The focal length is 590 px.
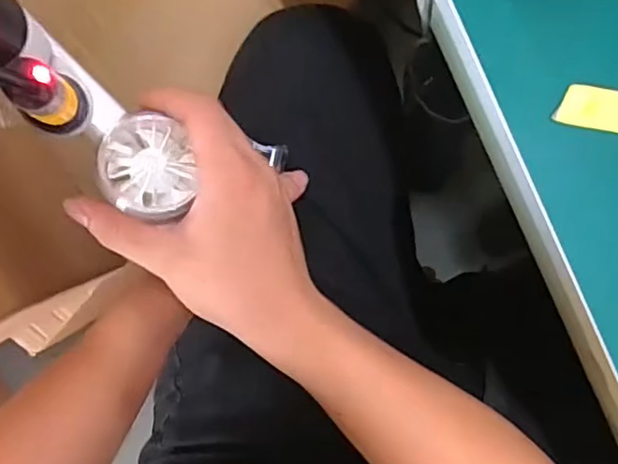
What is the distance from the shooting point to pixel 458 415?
30.1 centimetres

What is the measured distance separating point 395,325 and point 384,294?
28 mm

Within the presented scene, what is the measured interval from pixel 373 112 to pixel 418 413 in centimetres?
27.0

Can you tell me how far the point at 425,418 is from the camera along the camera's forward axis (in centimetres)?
29.7

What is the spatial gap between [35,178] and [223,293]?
0.263 metres

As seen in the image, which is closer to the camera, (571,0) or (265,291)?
(265,291)

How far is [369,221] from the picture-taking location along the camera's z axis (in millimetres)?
490

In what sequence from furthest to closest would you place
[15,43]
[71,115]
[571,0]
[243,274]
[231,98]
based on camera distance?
[571,0] → [231,98] → [243,274] → [71,115] → [15,43]

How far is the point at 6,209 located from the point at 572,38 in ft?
1.962

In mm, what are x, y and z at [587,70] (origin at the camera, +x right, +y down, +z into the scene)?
(319, -184, 663)

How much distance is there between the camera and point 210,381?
0.463 meters

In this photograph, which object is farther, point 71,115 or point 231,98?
point 231,98

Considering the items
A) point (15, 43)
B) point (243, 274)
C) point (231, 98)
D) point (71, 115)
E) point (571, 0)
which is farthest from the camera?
point (571, 0)

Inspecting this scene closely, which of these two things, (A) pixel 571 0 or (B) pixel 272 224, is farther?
(A) pixel 571 0

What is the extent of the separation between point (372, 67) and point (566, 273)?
26.8 centimetres

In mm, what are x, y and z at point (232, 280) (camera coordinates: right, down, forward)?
(-37, 24, 291)

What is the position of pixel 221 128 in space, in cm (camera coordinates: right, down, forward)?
(-4.1, -4.9, 29.3)

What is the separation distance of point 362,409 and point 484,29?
1.778 ft

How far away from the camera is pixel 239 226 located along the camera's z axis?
0.290 m

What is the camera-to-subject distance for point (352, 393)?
0.296 metres

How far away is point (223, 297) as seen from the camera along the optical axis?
0.293 metres

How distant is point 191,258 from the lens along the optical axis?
0.293 m

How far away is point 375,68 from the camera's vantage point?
496 millimetres
